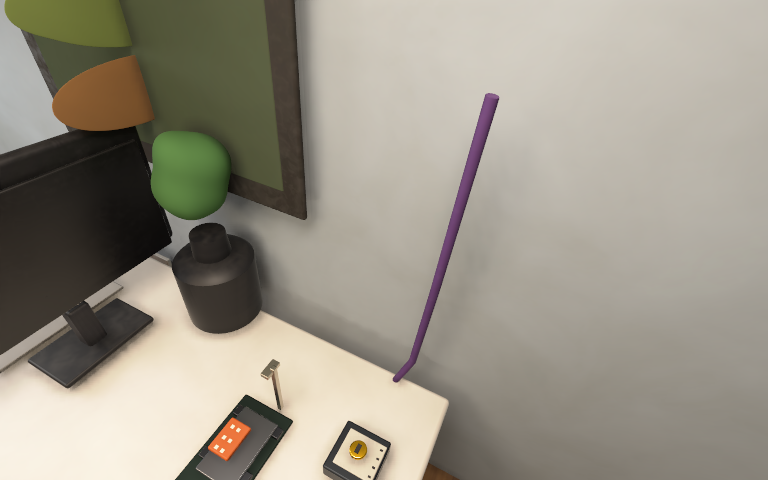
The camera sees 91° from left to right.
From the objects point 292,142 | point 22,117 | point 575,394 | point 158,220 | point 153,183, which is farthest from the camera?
point 22,117

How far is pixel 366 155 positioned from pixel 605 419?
1026 millimetres

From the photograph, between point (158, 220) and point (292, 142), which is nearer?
point (292, 142)

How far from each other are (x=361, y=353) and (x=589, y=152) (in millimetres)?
1093

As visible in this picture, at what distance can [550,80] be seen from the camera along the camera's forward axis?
0.695 metres

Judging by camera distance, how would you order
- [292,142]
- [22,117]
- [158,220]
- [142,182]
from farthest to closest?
[22,117]
[158,220]
[142,182]
[292,142]

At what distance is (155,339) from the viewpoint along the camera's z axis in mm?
1307

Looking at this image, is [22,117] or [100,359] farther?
[22,117]

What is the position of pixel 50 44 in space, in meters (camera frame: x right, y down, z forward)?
(-1.022, -0.599, 1.158)

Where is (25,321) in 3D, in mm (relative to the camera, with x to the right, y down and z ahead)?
(-956, 217, 1008)

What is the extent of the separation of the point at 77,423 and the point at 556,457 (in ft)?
4.951

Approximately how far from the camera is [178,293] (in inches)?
57.92

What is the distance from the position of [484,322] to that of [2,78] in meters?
2.088

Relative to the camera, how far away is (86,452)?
102.3 cm

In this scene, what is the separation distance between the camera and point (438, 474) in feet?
5.661

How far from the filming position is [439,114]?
32.33 inches

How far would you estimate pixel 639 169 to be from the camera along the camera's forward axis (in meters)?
0.711

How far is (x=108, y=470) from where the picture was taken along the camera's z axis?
0.995 meters

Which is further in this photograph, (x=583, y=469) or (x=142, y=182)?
(x=583, y=469)

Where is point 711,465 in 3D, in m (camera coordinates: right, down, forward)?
(0.892, 0.614, 1.030)

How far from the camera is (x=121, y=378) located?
119.0 cm

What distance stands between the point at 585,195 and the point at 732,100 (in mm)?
261

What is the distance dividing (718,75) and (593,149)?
0.199 metres
